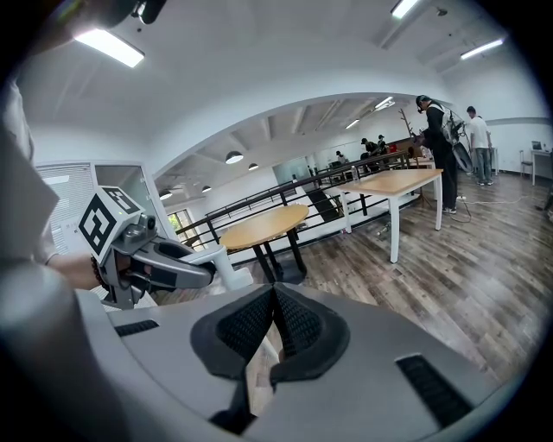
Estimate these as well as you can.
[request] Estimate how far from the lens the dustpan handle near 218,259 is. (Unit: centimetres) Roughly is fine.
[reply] About 17 cm.
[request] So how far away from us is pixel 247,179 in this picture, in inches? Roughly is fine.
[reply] About 278 in.
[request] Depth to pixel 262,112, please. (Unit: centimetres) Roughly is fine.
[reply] About 160 cm.
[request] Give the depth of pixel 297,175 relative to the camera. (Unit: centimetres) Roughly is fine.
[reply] About 772 cm.
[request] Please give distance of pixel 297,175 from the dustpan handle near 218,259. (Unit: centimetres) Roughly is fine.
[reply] About 813 cm.
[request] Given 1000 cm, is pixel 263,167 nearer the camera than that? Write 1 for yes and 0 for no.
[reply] 1
